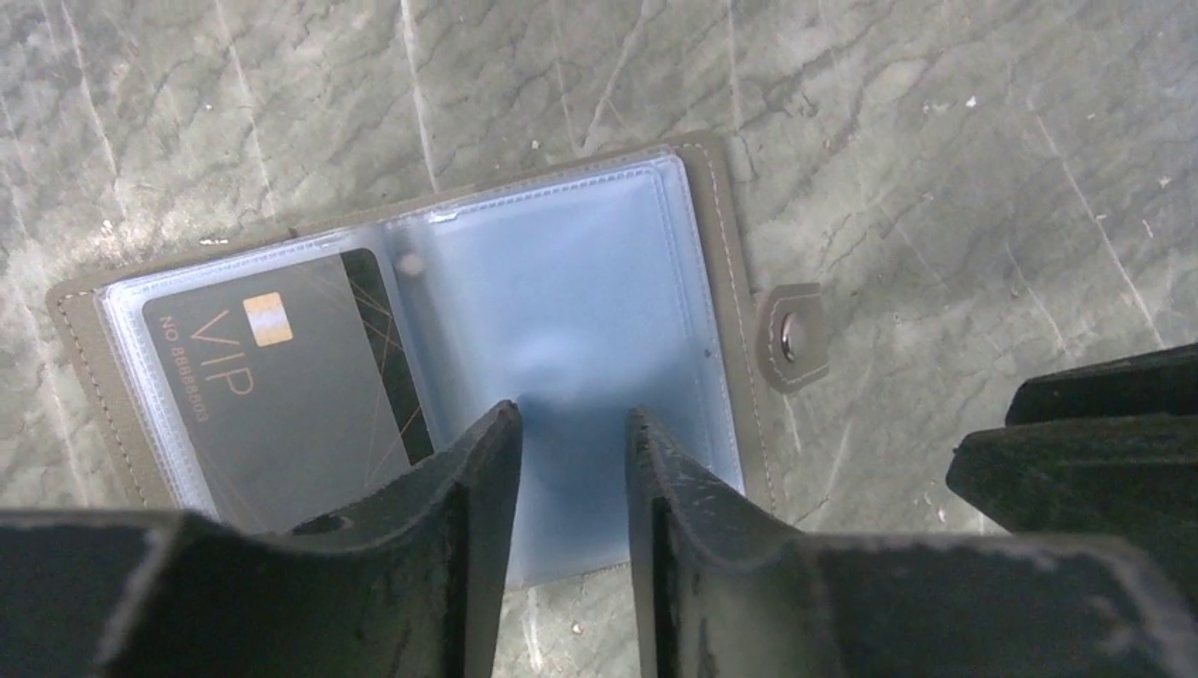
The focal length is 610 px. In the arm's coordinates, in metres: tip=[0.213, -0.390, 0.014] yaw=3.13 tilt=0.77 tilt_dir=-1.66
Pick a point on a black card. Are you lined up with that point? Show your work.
Black card: at (276, 339)
Going straight down, the gripper lands at: (572, 412)
Error right in the image ≈ -0.069 m
Error up in the image ≈ 0.018 m
Image right, in the arm's axes = (cos(yaw), sin(yaw)) = (cos(3.13), sin(3.13)) = (-1.000, 0.012)
Image up, in the arm's axes = (-sin(yaw), cos(yaw)) = (-0.012, -1.000)
Move = error right · image right + error up · image up = -0.069 · (-1.000, 0.012) + 0.018 · (-0.012, -1.000) = (0.069, -0.019) m
Goal = tip + move = (0.213, -0.390) + (0.069, -0.019) = (0.282, -0.409) m
Distance to move = √(0.069² + (-0.019)²) = 0.072 m
Lined up (within 0.02 m)? 0.072 ≥ 0.02, so no
